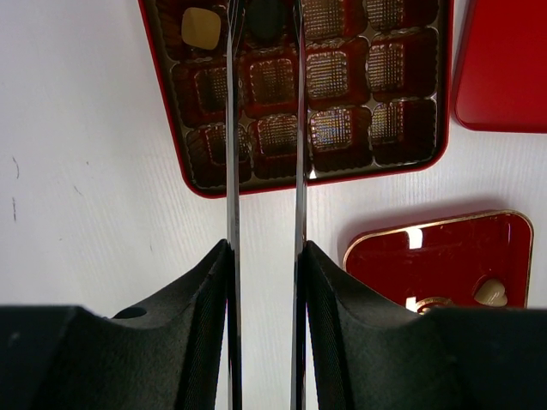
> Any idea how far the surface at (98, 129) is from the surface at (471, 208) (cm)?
Best guess: 33.2 cm.
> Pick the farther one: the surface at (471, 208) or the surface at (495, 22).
I'd go with the surface at (471, 208).
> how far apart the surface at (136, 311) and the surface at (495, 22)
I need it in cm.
Estimated: 30.0 cm.
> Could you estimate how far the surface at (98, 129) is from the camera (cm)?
Looks like 27.8 cm.
